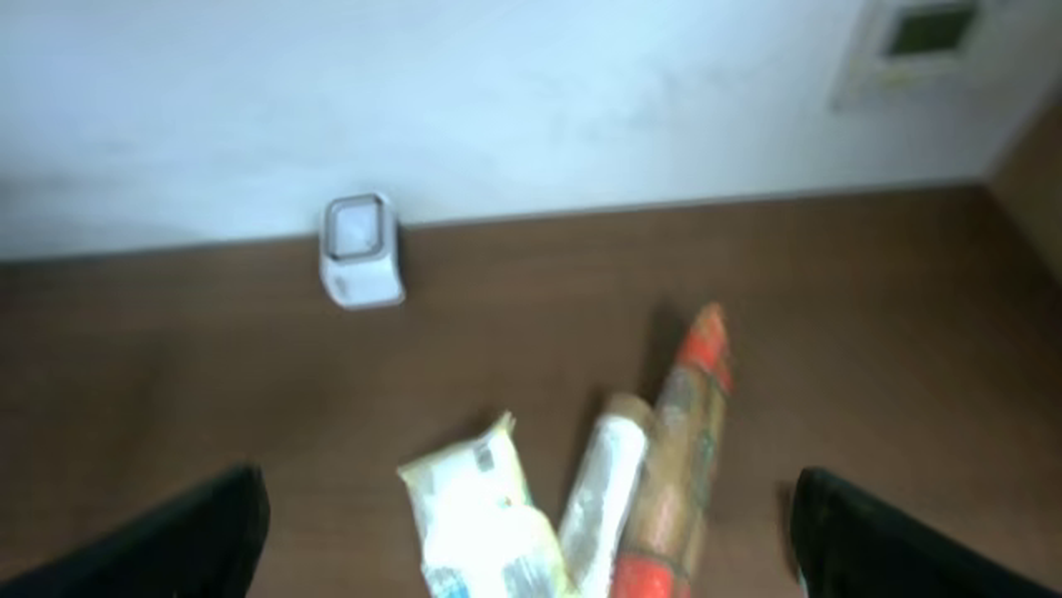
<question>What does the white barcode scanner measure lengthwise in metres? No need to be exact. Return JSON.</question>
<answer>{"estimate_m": 0.14}</answer>
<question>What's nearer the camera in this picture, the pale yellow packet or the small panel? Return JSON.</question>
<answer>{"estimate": "pale yellow packet"}</answer>
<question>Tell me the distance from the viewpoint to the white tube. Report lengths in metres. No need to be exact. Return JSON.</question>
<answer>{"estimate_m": 0.48}</answer>
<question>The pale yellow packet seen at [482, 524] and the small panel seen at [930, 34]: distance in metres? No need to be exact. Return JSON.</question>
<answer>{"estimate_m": 0.65}</answer>
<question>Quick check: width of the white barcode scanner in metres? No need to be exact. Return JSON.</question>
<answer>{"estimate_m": 0.10}</answer>
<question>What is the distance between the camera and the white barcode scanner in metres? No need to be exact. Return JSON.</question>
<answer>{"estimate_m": 0.68}</answer>
